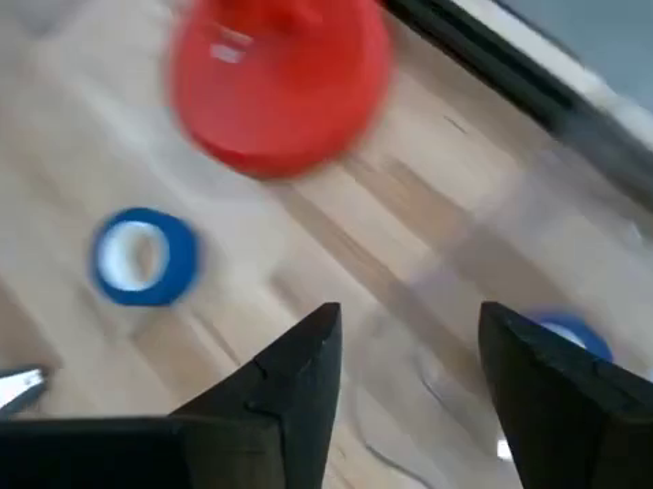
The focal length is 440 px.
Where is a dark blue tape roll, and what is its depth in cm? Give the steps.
Location: (562, 318)
Opposite edges: (542, 311), (610, 349)
Apparent span = √((610 - 542)² + (349 - 311)²) = 78 px
True span ≈ 4.0 cm
Distance = focal length · true span / apparent span = 440 · 4.0 / 78 = 22.6 cm
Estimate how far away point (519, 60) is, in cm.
25.1
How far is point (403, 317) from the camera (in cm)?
25.9
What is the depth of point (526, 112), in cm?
26.2
